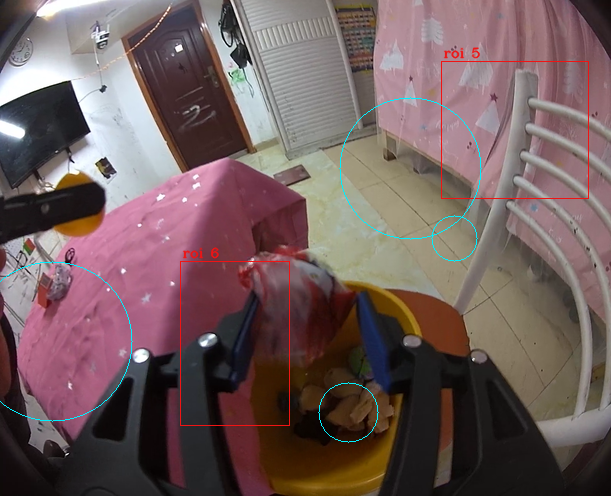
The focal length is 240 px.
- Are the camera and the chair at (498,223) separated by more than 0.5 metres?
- No
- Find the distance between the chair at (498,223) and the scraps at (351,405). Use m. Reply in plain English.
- Measured in 3D, the distance from the chair at (498,223) to the scraps at (351,405) is 0.34 metres.
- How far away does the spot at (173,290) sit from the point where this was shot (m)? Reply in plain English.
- The spot at (173,290) is at a depth of 0.15 metres.
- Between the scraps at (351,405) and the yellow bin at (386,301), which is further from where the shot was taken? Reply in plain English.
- Of the yellow bin at (386,301) and the scraps at (351,405), the more distant from the viewpoint is the scraps.
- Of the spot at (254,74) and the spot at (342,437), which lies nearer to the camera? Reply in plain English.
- From the camera's viewpoint, the closer of the spot at (254,74) and the spot at (342,437) is the spot at (342,437).
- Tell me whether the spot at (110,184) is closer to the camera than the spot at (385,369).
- No
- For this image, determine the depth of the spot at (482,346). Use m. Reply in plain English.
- The depth of the spot at (482,346) is 0.63 metres.
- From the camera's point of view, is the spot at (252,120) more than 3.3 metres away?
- No
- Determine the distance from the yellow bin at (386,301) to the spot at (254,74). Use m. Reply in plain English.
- The direct distance between the yellow bin at (386,301) and the spot at (254,74) works out to 2.26 metres.
